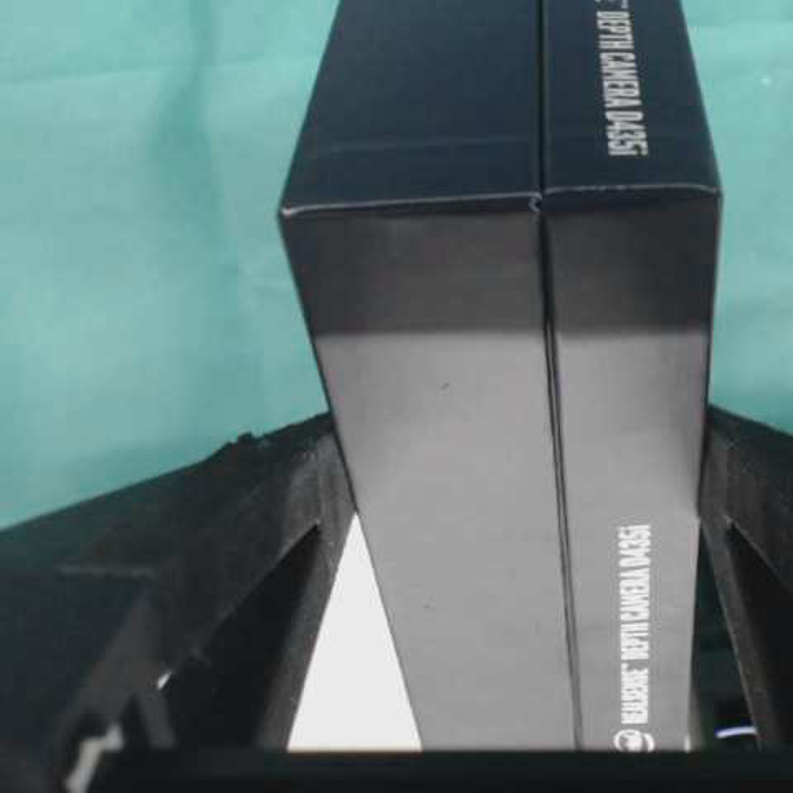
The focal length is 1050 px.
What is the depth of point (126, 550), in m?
0.099
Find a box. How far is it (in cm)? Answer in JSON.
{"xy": [512, 413], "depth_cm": 13.8}
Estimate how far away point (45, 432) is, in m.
0.509
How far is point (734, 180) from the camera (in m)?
0.457
